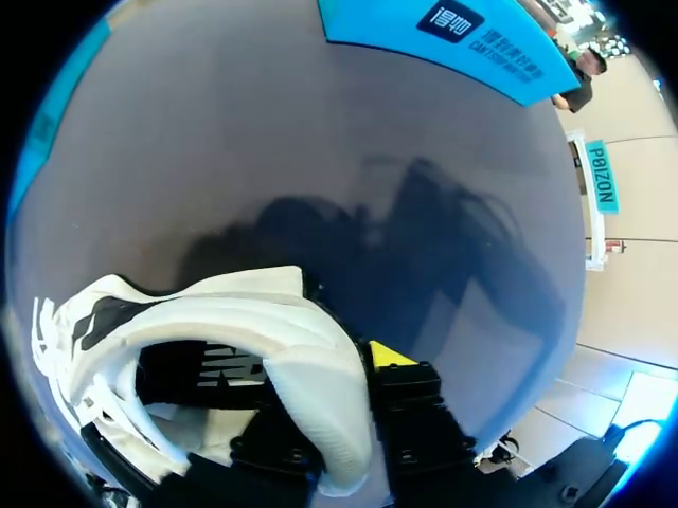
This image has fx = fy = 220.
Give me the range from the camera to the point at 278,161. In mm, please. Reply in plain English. The camera is separated from the point at 278,161 by 138 mm.
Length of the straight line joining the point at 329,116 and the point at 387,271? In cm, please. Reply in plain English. A straight line from the point at 329,116 to the point at 387,271 would be 12.9 cm long.
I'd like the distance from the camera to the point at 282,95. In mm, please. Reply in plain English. In camera coordinates, the point at 282,95 has a depth of 133 mm.
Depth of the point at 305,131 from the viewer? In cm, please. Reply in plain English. Measured from the camera, the point at 305,131 is 14.2 cm away.
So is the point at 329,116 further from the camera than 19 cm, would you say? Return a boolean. false
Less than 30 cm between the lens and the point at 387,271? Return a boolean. true
